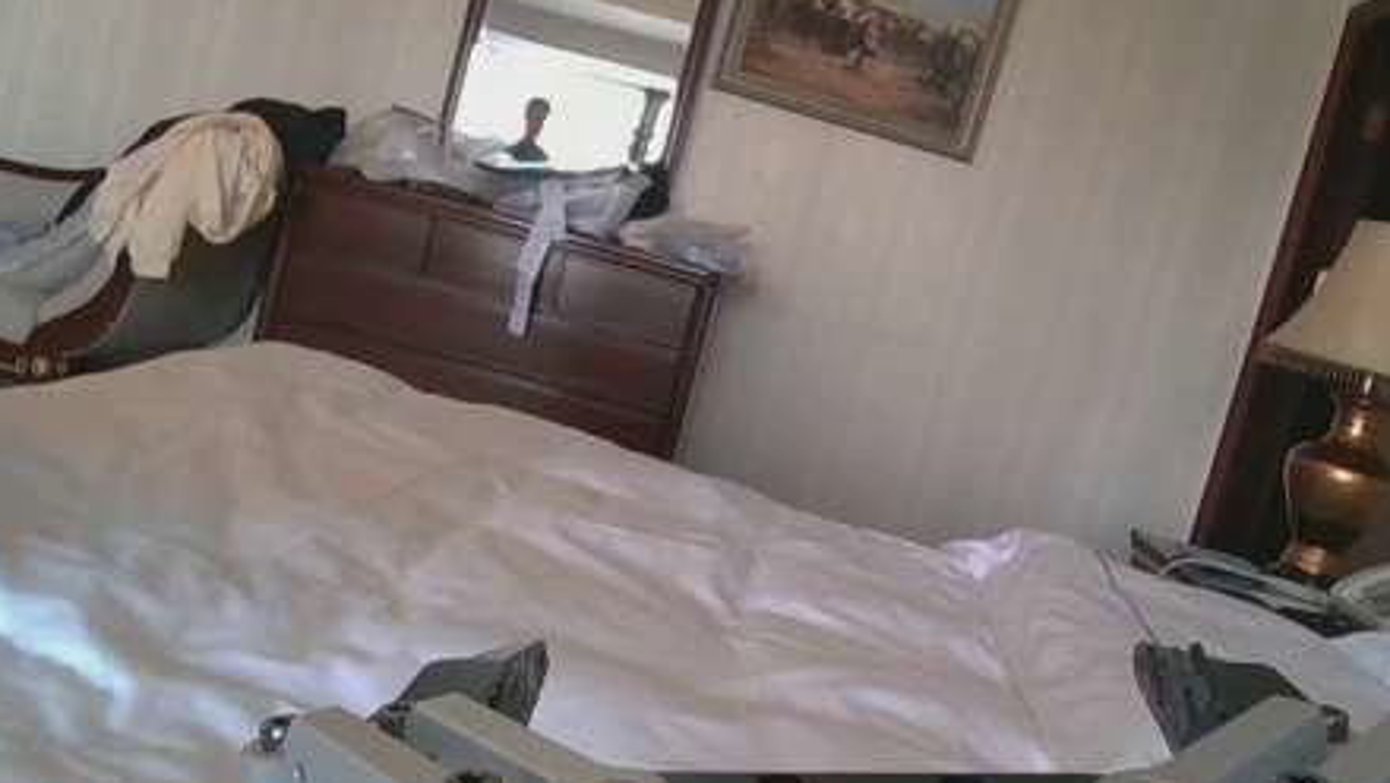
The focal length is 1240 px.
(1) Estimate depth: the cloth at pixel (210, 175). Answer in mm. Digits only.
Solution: 2981
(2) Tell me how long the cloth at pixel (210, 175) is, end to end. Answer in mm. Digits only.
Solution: 484
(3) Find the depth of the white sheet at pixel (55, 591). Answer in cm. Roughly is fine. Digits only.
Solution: 78
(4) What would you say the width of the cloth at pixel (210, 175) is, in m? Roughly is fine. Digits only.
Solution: 0.29
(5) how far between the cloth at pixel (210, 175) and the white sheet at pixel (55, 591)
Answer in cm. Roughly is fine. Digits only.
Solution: 247
